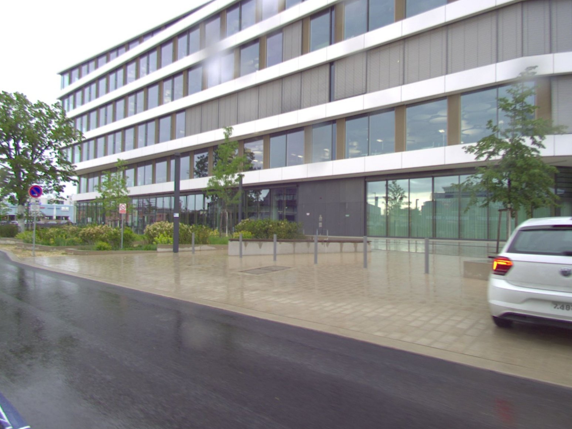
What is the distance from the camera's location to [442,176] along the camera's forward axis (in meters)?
23.9

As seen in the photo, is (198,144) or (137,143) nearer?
(198,144)

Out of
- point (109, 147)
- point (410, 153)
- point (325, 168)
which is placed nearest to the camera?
point (410, 153)

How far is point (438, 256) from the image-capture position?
1354 cm

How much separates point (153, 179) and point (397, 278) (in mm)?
41832

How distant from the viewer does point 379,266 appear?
11.3 meters

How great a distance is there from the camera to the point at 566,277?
156 inches

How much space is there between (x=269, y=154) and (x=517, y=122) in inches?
829

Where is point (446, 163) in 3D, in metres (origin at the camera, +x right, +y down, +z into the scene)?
(9.60, -2.97, 22.04)

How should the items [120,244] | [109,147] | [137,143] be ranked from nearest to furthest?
1. [120,244]
2. [137,143]
3. [109,147]

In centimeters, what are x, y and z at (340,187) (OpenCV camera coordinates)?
(429, -209, 2904)

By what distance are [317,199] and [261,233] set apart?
11.6 m

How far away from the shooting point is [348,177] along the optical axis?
2774cm

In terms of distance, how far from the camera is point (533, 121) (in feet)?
44.6

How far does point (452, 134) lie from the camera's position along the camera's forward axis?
22351 millimetres

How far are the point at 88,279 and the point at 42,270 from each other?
140 inches

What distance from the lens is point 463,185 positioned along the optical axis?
16.0 m

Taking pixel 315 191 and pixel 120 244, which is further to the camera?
pixel 315 191

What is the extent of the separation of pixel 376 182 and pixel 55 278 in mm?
21558

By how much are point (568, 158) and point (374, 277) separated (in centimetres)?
1723

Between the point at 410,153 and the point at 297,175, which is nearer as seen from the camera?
the point at 410,153

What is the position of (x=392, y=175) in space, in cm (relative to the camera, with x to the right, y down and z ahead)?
(756, -271, 2609)

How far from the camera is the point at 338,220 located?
28944 mm
